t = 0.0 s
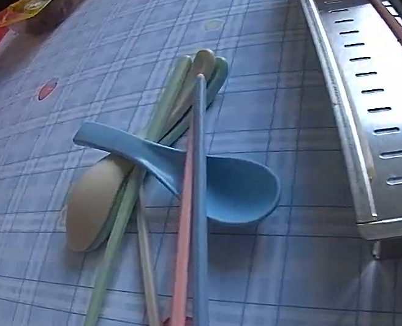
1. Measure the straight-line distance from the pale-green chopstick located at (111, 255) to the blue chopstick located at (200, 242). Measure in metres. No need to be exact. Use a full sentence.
Measured in 3D, the distance from the pale-green chopstick located at (111, 255) to the blue chopstick located at (200, 242) is 0.06 m.
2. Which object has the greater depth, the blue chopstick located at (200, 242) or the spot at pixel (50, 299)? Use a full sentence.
Comparing how far the blue chopstick located at (200, 242) and the spot at pixel (50, 299) are from the camera, the farther is the spot at pixel (50, 299).
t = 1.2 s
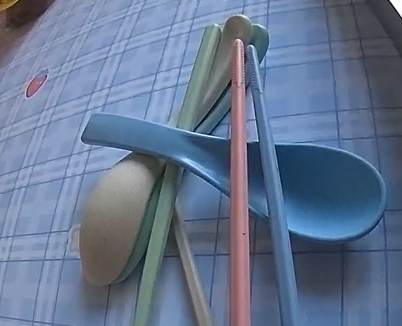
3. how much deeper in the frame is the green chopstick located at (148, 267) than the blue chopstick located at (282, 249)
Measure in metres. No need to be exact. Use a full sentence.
The green chopstick located at (148, 267) sits deeper in the scene than the blue chopstick located at (282, 249), by 0.03 m.
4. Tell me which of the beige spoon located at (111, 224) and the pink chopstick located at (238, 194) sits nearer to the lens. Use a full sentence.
When the beige spoon located at (111, 224) and the pink chopstick located at (238, 194) are compared by distance to the camera, the closer is the pink chopstick.
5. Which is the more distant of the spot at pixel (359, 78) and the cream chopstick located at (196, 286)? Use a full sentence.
Of the two, the spot at pixel (359, 78) and the cream chopstick located at (196, 286), the farther is the spot at pixel (359, 78).
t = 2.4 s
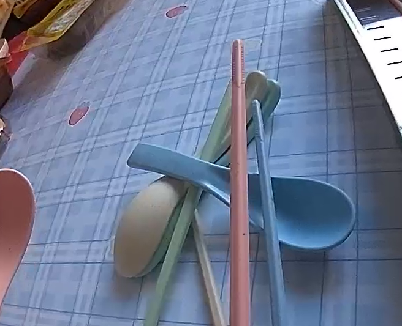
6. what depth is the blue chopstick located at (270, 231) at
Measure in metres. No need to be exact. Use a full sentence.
The range from the camera to the blue chopstick located at (270, 231) is 0.17 m.
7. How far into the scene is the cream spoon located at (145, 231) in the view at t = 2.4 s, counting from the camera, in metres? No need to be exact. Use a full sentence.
The distance between the camera and the cream spoon located at (145, 231) in the view at t = 2.4 s comes out to 0.20 m.
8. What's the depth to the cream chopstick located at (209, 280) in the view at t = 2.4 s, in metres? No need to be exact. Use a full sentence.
The z-distance from the camera to the cream chopstick located at (209, 280) in the view at t = 2.4 s is 0.19 m.
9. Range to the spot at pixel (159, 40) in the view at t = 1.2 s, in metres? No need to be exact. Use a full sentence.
In camera coordinates, the spot at pixel (159, 40) in the view at t = 1.2 s has a depth of 0.25 m.
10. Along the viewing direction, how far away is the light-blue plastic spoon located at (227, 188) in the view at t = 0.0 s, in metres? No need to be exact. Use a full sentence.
From the lens, the light-blue plastic spoon located at (227, 188) in the view at t = 0.0 s is about 0.19 m away.
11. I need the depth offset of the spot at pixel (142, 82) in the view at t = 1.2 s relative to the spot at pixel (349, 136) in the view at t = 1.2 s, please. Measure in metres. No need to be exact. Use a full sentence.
The depth of the spot at pixel (142, 82) in the view at t = 1.2 s exceeds that of the spot at pixel (349, 136) in the view at t = 1.2 s by 0.08 m.
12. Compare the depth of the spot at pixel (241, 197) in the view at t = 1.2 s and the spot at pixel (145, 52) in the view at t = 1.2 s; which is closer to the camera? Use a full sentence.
Between the spot at pixel (241, 197) in the view at t = 1.2 s and the spot at pixel (145, 52) in the view at t = 1.2 s, the one more in the foreground is the spot at pixel (241, 197) in the view at t = 1.2 s.
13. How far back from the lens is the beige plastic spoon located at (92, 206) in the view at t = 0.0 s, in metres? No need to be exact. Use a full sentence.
Along the camera's viewing axis, the beige plastic spoon located at (92, 206) in the view at t = 0.0 s is 0.21 m out.
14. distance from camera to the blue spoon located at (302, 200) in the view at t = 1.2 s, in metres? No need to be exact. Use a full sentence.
The camera depth at the blue spoon located at (302, 200) in the view at t = 1.2 s is 0.14 m.
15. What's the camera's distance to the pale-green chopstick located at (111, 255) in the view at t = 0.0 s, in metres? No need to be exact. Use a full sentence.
The pale-green chopstick located at (111, 255) in the view at t = 0.0 s appears at a camera distance of 0.20 m.
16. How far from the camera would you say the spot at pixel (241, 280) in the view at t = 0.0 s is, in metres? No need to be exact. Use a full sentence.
The z-distance from the camera to the spot at pixel (241, 280) in the view at t = 0.0 s is 0.17 m.
